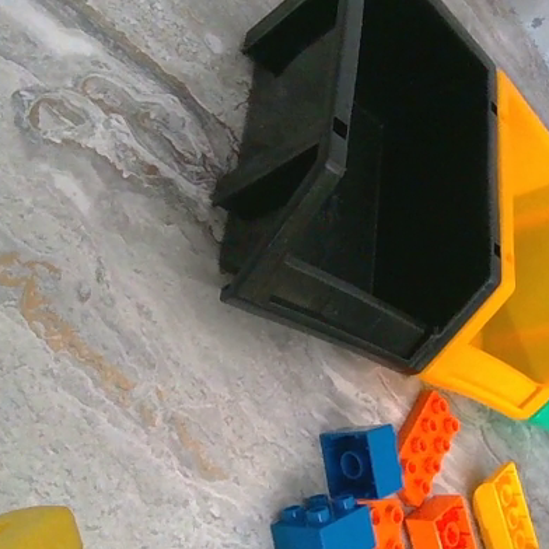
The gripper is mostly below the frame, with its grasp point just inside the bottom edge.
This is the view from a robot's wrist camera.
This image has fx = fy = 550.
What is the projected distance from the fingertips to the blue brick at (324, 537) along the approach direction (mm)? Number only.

94

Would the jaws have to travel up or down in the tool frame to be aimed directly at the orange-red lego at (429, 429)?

down

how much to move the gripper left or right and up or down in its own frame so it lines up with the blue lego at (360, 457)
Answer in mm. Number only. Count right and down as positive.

[5, 91]

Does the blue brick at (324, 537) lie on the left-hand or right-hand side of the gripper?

left

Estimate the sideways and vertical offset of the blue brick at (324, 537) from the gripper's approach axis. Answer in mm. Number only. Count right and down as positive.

[-10, 98]

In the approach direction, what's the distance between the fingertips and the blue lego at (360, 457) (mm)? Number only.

137

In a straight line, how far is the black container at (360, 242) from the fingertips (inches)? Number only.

9.5

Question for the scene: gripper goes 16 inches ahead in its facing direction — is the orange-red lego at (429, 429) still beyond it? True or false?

false

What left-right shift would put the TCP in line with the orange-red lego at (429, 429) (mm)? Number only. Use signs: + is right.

45

